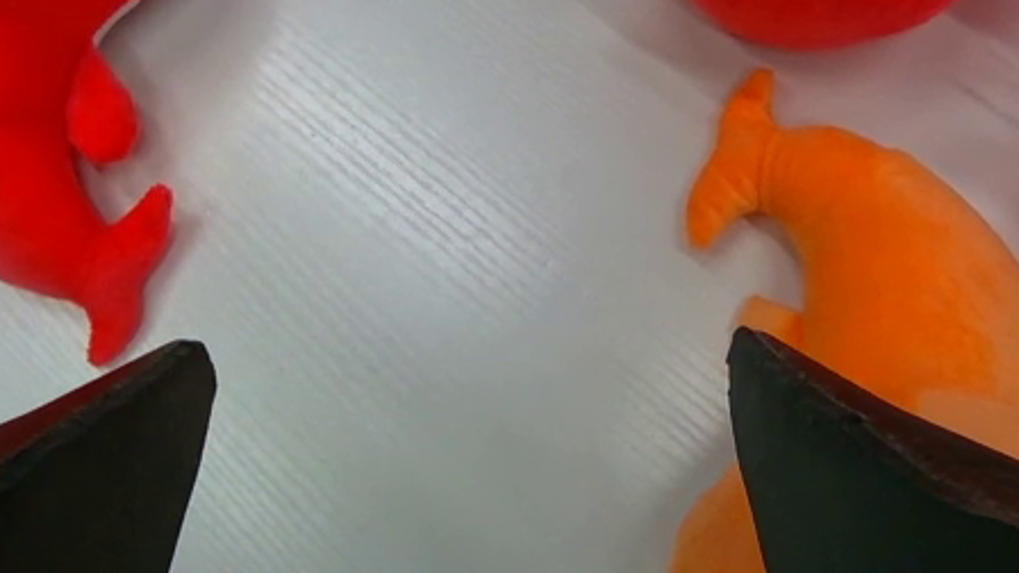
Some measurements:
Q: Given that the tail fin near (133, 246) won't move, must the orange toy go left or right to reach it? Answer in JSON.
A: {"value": "left"}
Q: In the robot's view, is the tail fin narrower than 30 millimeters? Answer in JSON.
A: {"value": true}
